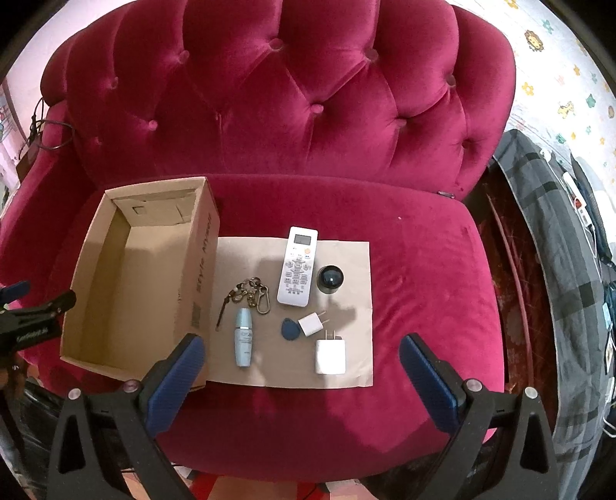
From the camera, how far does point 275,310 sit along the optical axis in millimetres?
357

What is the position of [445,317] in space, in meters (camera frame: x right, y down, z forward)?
(0.258, 0.094, 0.370)

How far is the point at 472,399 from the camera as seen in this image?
0.056m

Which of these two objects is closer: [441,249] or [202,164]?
[441,249]

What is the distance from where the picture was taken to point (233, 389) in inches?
11.89

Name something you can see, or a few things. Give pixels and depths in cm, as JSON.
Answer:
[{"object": "crimson velvet tufted sofa", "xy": [308, 115], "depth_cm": 39.0}, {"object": "flat brown paper sheet", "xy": [347, 262], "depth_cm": 39.3}, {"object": "open cardboard box", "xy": [127, 285], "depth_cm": 34.7}]

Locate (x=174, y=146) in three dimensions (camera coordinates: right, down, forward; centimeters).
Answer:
(-28.4, -26.2, 41.6)

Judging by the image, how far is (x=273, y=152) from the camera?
448mm

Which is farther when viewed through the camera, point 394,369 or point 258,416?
point 394,369

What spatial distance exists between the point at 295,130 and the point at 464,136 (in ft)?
1.242

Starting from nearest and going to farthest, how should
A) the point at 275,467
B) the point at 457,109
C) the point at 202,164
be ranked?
the point at 275,467, the point at 457,109, the point at 202,164

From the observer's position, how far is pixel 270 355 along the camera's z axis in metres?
0.328

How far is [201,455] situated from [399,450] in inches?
12.23

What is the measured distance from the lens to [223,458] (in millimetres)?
253

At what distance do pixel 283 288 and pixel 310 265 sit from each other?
5.6 cm

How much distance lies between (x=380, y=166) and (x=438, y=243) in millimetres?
206

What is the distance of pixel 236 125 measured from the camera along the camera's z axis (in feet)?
1.276

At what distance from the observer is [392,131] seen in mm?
405
